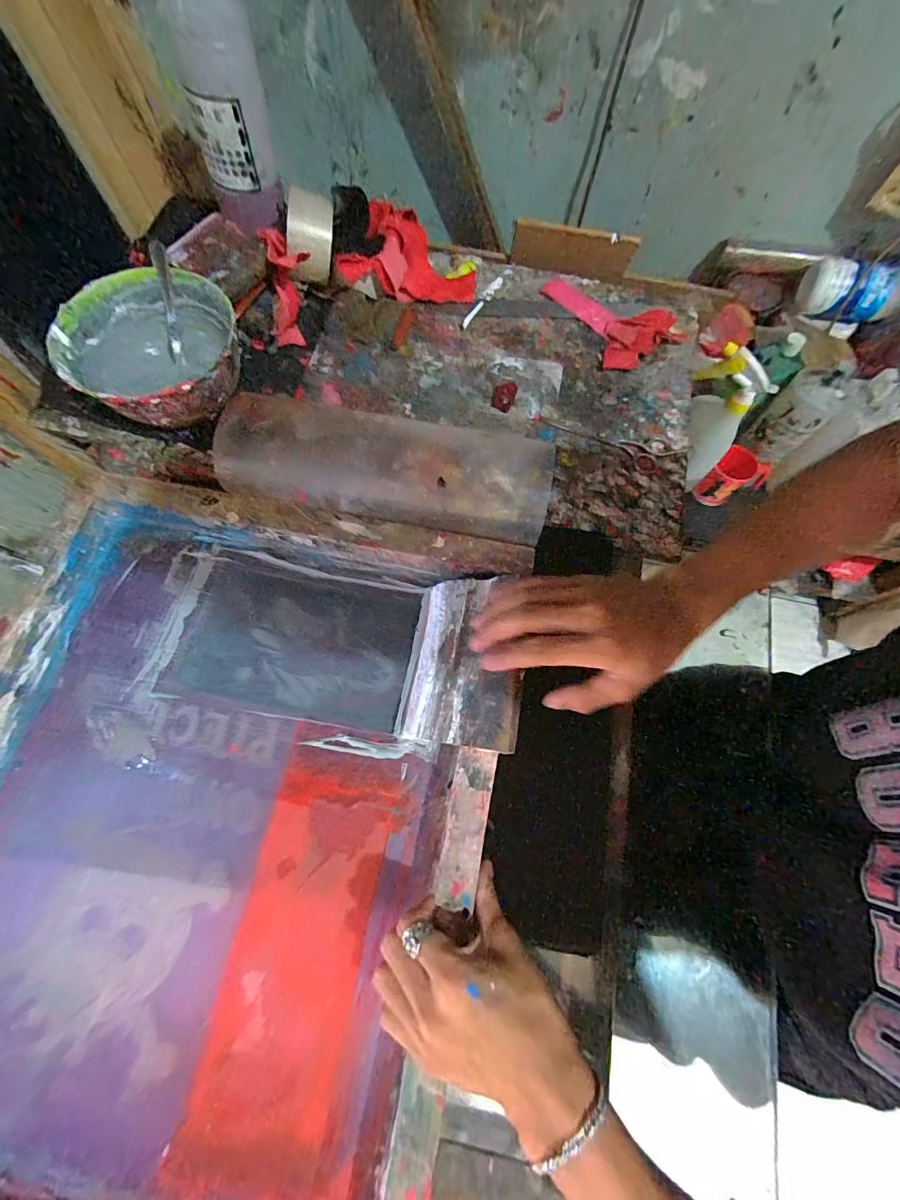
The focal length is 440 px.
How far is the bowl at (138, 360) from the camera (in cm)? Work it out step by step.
Opposite edges: (46, 350), (241, 350)
True span ~ 21.1 cm
Span in pixels = 241 - 46 = 195 px
Distance from the camera = focal length * true span / span in pixels = 440 * 21.1 / 195 = 47.6 cm
